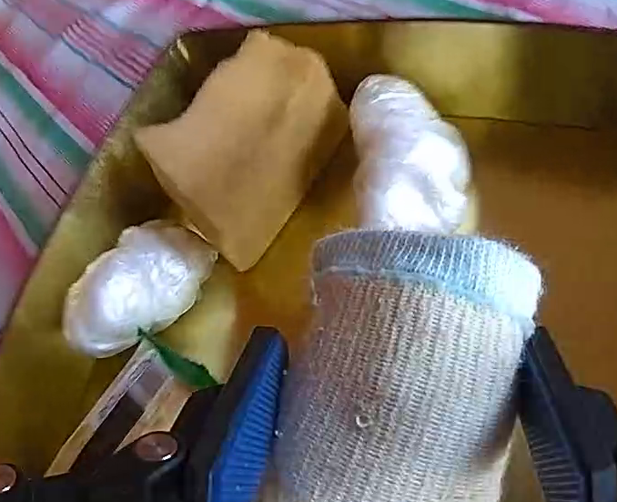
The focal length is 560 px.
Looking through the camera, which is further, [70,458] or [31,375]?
[31,375]

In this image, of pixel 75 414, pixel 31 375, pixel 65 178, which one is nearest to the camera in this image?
pixel 31 375

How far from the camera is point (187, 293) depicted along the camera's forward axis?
8.21 inches

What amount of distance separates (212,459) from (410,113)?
0.477ft

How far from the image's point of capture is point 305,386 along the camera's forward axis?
0.110 metres

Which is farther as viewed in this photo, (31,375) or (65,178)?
(65,178)

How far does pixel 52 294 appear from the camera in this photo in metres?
0.201

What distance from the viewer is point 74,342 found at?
19.3cm

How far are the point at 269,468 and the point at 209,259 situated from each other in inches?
4.82

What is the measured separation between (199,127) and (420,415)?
0.142m

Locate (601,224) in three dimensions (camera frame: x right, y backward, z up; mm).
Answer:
(105, -182, 8)

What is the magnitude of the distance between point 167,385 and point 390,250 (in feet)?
0.340

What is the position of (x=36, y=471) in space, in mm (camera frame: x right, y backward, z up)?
(-112, -196, -90)

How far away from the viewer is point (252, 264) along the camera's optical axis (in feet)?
0.716

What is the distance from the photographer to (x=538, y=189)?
0.197m

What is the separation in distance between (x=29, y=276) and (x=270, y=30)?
136 mm

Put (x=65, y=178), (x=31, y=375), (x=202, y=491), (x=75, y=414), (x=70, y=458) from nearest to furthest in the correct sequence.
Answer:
1. (x=202, y=491)
2. (x=70, y=458)
3. (x=31, y=375)
4. (x=75, y=414)
5. (x=65, y=178)

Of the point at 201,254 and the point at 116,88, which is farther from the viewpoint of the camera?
the point at 116,88

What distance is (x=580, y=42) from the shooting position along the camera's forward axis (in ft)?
0.546

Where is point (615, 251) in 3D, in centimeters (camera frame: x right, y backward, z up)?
(10.7, -17.6, -0.2)

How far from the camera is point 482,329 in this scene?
0.336ft

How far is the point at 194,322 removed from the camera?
0.722ft

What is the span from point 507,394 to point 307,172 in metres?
0.134
